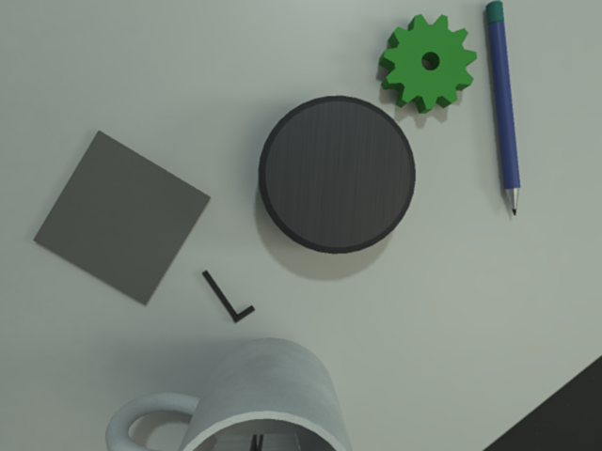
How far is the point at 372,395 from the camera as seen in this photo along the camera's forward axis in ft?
0.970

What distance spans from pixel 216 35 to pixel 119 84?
0.208 ft

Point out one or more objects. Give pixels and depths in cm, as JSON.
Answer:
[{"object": "tile", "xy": [121, 218], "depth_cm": 28.1}, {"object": "gear", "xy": [440, 60], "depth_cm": 27.3}, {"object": "can", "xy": [337, 175], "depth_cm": 25.4}, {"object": "pen", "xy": [503, 101], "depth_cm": 28.2}, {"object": "hex key", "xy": [225, 300], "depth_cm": 28.6}]

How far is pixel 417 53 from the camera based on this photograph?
273 mm

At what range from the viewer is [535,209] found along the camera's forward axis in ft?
0.968

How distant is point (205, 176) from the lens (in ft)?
0.937

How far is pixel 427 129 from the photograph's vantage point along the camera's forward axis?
290mm

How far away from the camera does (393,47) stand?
28.3 cm

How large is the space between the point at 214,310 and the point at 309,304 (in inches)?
2.26

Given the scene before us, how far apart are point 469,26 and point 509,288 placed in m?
0.161

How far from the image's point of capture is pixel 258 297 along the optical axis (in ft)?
0.952

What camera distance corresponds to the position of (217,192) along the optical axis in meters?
0.286

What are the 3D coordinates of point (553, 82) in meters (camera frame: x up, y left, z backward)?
(0.087, -0.153, -0.292)

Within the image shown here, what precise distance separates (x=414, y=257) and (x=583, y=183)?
0.374 ft

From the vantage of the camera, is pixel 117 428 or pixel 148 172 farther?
pixel 148 172

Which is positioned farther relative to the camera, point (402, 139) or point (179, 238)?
point (179, 238)

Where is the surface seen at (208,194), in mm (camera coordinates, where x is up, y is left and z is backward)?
(19, 55, -286)
